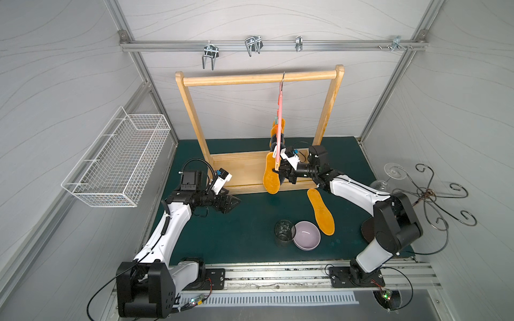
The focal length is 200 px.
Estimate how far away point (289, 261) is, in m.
0.800
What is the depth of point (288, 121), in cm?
120.3
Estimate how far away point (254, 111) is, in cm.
111.4
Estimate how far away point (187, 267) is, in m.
0.595
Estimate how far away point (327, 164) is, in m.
0.705
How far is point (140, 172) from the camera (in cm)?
62.8
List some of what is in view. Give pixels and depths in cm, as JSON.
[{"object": "white wire basket", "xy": [134, 144], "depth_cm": 77.6}, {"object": "hanging wine glass", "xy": [395, 171], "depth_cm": 68.0}, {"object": "metal glass holder stand", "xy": [429, 197], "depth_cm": 63.3}]
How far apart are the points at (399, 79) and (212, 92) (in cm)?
92.3
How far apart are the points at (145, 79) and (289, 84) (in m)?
0.694
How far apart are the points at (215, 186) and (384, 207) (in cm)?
53.1
